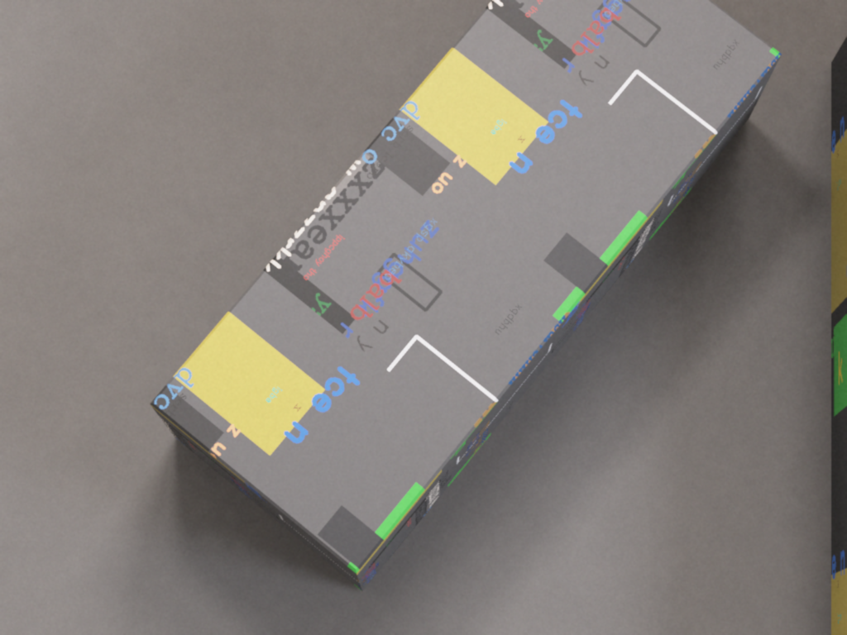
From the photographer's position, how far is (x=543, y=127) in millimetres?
660

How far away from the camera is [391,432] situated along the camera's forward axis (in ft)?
2.108

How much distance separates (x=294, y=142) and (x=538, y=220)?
0.358 ft

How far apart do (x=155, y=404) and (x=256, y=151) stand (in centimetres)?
11.7

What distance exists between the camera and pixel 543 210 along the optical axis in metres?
0.655

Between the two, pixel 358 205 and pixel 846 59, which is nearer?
pixel 358 205

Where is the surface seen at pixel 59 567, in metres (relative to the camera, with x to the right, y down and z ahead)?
(-0.111, 0.077, 0.704)

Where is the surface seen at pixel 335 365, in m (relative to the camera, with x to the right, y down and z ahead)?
(-0.025, 0.013, 0.646)

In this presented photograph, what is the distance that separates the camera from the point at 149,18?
2.420 ft

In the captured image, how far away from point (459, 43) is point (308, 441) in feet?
0.405

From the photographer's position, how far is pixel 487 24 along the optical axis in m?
0.666

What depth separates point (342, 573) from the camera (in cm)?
69.5

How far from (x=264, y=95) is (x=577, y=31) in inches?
4.63

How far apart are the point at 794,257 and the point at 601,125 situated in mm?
98

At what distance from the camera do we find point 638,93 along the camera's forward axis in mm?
662

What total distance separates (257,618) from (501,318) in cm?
12.8

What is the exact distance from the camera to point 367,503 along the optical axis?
63.9cm

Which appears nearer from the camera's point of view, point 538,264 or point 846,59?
point 538,264

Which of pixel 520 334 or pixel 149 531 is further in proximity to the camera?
pixel 149 531

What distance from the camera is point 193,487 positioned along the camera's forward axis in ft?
2.325

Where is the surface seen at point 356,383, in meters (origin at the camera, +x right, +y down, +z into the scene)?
(-0.019, 0.018, 0.645)
